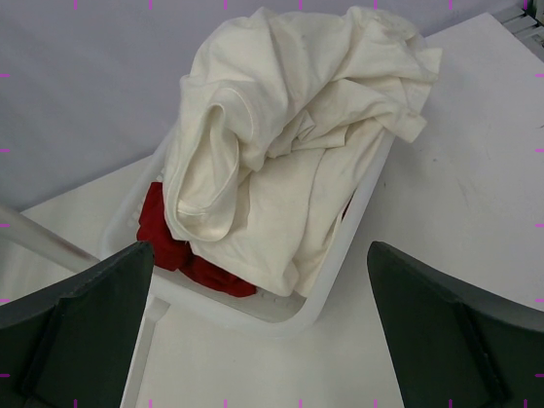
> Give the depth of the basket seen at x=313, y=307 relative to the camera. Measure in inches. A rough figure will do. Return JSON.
{"value_in": 11}
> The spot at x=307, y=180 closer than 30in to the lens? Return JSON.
{"value": true}
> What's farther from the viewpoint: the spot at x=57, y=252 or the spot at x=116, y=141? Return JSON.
{"value": "spot at x=116, y=141"}
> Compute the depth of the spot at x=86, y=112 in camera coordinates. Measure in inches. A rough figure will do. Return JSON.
{"value_in": 22}
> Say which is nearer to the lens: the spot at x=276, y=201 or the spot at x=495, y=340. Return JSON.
{"value": "spot at x=495, y=340"}
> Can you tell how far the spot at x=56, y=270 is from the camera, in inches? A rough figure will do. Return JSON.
{"value_in": 22}
